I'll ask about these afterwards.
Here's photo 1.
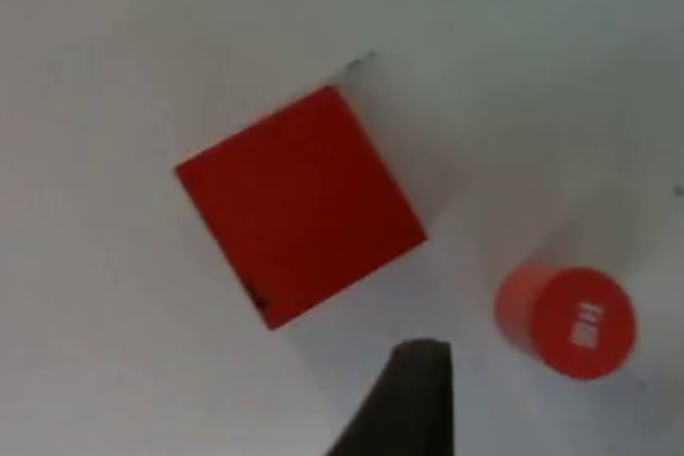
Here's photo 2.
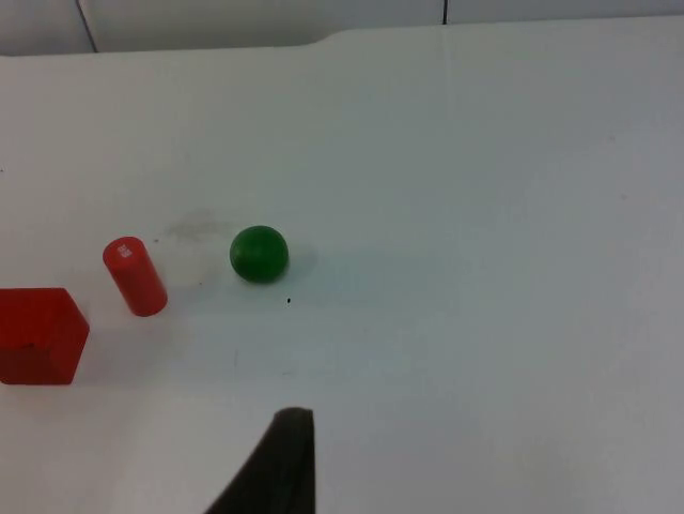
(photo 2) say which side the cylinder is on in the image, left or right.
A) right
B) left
B
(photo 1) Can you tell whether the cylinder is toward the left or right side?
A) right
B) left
A
